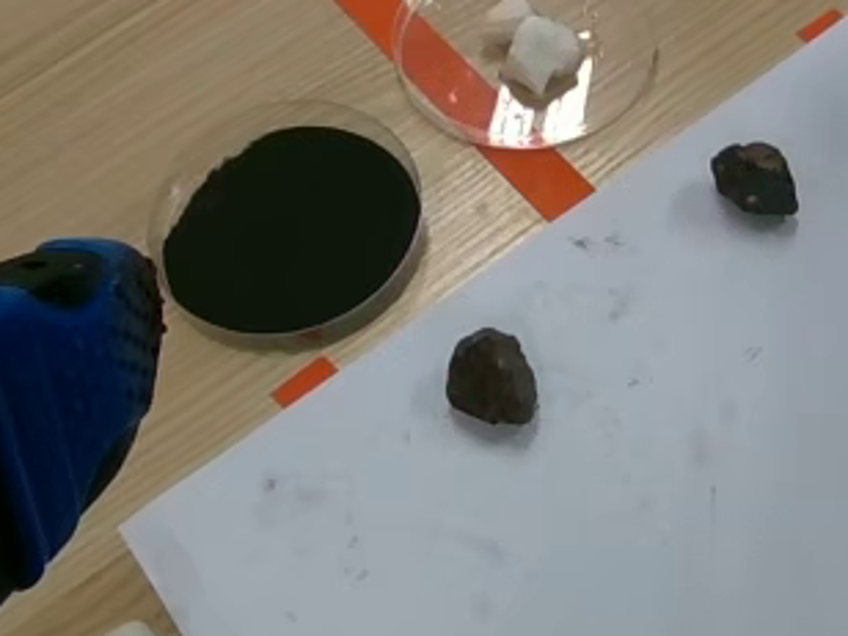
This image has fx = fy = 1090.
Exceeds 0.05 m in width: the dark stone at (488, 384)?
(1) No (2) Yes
(1) No
